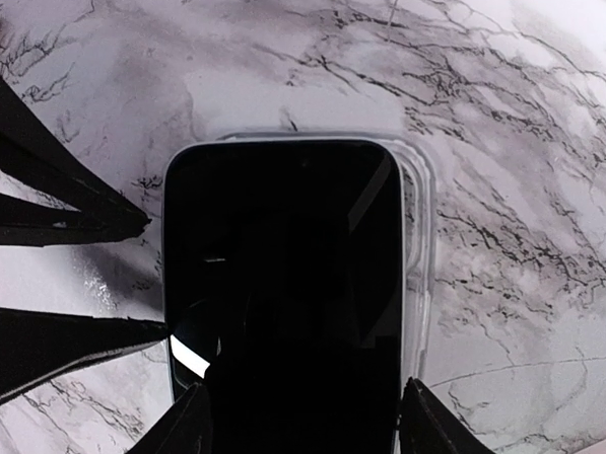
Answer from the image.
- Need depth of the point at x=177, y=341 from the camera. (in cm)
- 11.1cm.
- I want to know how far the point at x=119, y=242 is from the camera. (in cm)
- 11.8cm.
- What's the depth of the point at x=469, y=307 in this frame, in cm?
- 11.2cm.
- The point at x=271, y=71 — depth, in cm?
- 11.8cm.
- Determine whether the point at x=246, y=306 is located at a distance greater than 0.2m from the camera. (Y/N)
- N.
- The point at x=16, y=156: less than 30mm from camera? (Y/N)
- N.
